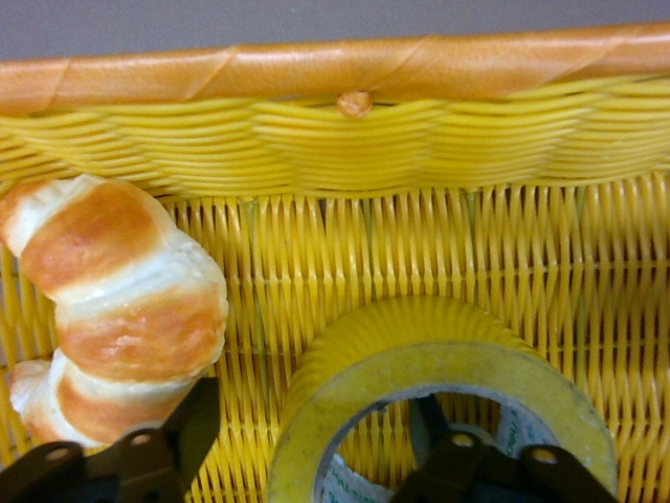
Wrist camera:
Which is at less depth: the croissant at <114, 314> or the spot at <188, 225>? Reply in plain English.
In this photo, of the croissant at <114, 314> and the spot at <188, 225>, the one closer to the camera is the croissant at <114, 314>.
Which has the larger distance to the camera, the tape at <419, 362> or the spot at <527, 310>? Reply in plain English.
Of the tape at <419, 362> and the spot at <527, 310>, the more remote from the camera is the spot at <527, 310>.
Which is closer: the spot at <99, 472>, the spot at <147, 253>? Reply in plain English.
When the spot at <99, 472> and the spot at <147, 253> are compared by distance to the camera, the closer is the spot at <99, 472>.
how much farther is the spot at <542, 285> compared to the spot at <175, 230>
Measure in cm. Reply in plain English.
From the viewpoint, the spot at <542, 285> is farther than the spot at <175, 230> by approximately 2.8 centimetres.
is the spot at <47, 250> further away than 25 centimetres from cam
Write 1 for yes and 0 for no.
0
